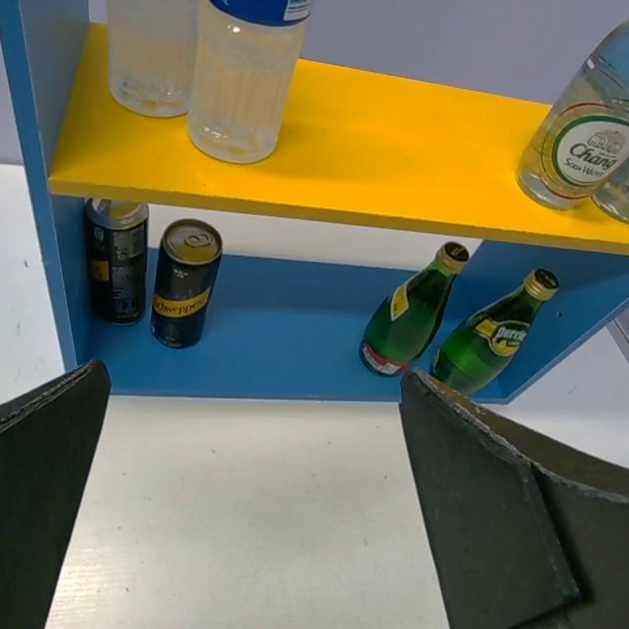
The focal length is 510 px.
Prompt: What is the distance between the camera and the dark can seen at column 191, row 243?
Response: 45.7 centimetres.

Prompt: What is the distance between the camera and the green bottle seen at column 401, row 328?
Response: 53.3 centimetres.

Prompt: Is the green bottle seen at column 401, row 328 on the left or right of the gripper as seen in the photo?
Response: Right.

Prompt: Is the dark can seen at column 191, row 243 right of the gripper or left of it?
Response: Left.

